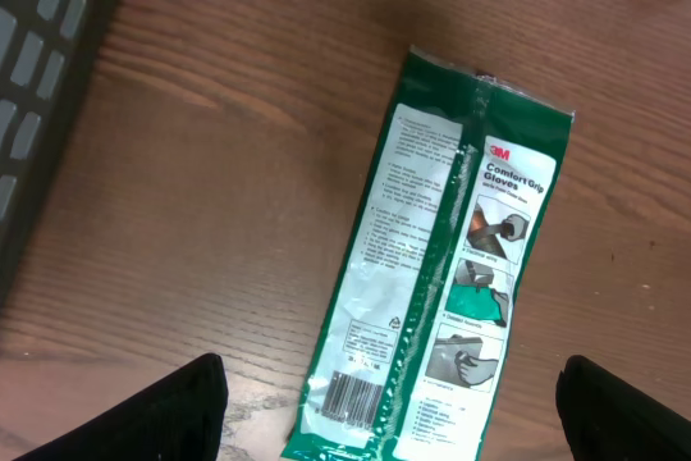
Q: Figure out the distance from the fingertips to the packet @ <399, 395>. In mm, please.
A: 207 millimetres.
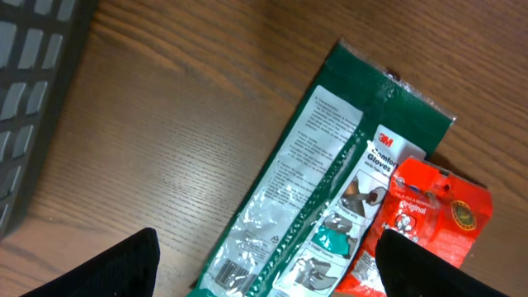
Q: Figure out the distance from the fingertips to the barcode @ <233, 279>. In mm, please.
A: 213 millimetres.
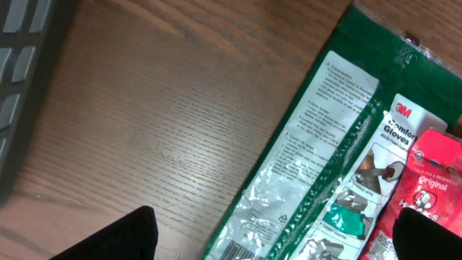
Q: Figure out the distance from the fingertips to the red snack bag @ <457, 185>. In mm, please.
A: 223 millimetres.
